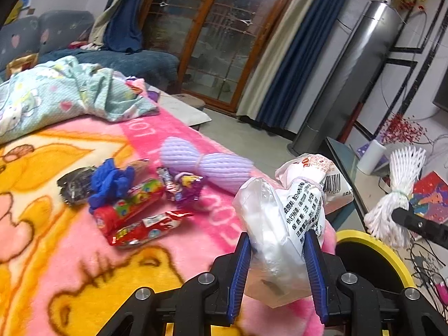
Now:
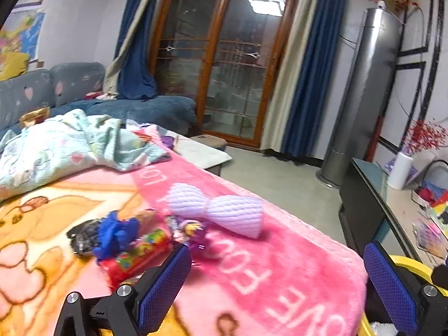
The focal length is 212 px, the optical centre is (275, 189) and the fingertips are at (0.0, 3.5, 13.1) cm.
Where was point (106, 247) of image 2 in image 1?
[104, 194]
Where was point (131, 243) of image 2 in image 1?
[129, 191]
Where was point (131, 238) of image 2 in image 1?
[129, 186]
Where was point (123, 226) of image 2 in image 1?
[121, 173]
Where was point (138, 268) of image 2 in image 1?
[133, 216]
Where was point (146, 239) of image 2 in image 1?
[143, 188]
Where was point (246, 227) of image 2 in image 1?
[234, 184]
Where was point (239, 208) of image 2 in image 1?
[231, 166]
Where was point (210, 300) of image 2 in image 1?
[202, 249]
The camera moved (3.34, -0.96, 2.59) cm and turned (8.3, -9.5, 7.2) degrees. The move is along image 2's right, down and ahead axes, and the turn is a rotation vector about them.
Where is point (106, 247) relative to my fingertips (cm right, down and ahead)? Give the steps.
In image 1: (104, 194)
Lens distortion: too large to triangulate
Depth by eye ≈ 16.1 cm
Right of the camera ≈ -17.5 cm
Down from the camera ≈ 6.1 cm
From the fingertips = (right, down, depth) − fingertips = (-17.5, 6.1, 16.1) − (0.0, 3.5, 13.1) = (-17.5, 2.6, 3.0) cm
If I closed now, would that point be between the fingertips? no
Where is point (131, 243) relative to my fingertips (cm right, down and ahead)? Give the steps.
In image 1: (129, 191)
Lens distortion: too large to triangulate
Depth by eye ≈ 19.0 cm
Right of the camera ≈ -15.9 cm
Down from the camera ≈ 6.0 cm
From the fingertips = (right, down, depth) − fingertips = (-15.9, 6.0, 19.0) − (0.0, 3.5, 13.1) = (-15.9, 2.5, 5.9) cm
If I closed now, would that point be between the fingertips? no
